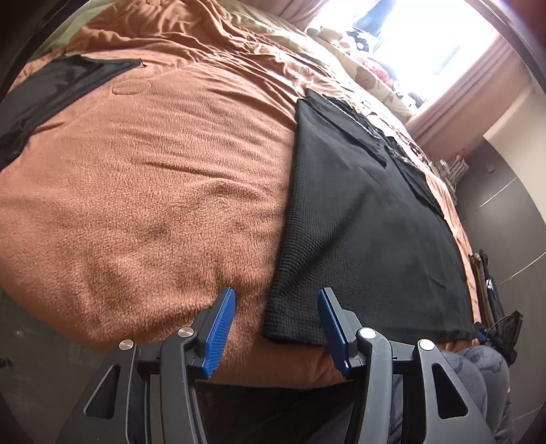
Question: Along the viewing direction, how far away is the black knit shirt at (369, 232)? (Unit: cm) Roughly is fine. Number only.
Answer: 21

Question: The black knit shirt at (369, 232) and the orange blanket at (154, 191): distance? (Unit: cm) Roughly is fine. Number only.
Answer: 20

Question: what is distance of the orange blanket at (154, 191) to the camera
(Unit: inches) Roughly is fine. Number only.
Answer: 5

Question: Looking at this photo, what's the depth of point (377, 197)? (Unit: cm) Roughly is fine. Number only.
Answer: 27

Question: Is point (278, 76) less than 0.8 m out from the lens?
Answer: yes

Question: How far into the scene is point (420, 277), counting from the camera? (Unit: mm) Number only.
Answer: 231

